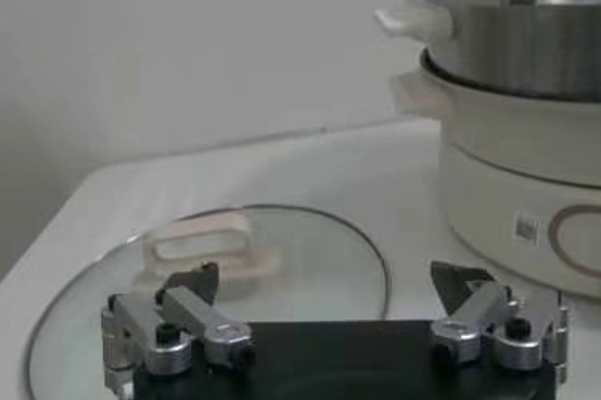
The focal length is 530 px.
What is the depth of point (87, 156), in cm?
73.9
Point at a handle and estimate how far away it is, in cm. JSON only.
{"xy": [417, 20], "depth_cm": 36.4}
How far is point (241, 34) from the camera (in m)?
0.68
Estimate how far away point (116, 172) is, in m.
0.70
